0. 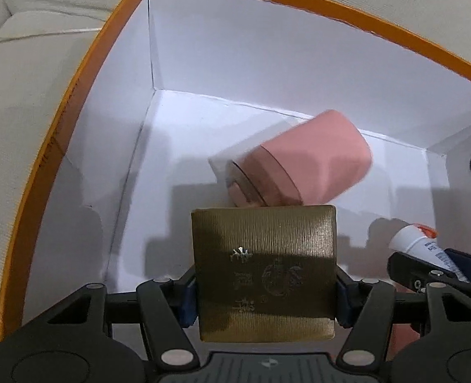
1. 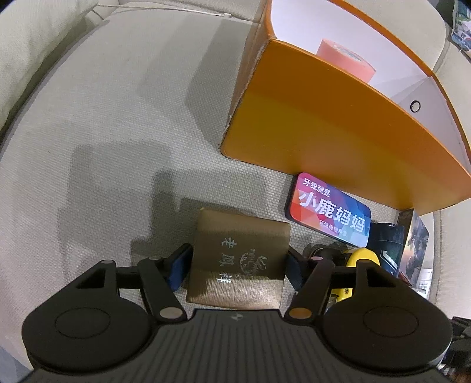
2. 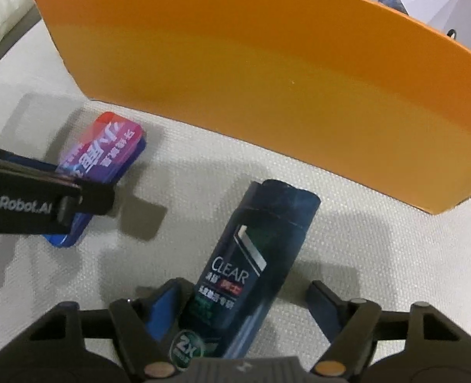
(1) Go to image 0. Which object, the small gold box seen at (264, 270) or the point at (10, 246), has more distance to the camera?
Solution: I'd go with the small gold box seen at (264, 270).
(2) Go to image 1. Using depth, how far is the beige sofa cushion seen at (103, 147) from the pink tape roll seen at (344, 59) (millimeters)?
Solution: About 236 mm apart.
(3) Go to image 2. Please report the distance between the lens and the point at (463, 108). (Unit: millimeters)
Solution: Around 86 mm.
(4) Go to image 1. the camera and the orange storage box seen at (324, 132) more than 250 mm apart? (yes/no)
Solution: No
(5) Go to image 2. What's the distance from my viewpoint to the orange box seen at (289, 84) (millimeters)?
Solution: The camera is 126 mm from the orange box seen at (289, 84).
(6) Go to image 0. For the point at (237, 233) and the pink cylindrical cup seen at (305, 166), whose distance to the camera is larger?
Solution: The pink cylindrical cup seen at (305, 166), by depth.
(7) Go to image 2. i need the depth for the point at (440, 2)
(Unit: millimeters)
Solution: About 187 mm from the camera.
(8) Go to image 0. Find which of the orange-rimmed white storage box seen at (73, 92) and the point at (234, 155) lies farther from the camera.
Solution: The point at (234, 155) sits farther back.
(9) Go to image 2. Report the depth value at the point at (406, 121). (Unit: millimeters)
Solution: I'd estimate 111 mm.
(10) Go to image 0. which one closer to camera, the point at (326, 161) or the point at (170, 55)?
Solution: the point at (326, 161)
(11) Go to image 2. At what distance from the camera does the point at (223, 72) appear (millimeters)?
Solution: Depth: 135 mm.
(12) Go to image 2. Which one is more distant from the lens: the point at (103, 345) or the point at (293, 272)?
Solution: Farther: the point at (293, 272)
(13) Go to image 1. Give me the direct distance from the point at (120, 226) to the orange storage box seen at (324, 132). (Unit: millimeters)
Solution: My estimate is 172 mm.
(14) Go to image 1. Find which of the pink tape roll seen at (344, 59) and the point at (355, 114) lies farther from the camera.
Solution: The more distant is the pink tape roll seen at (344, 59).
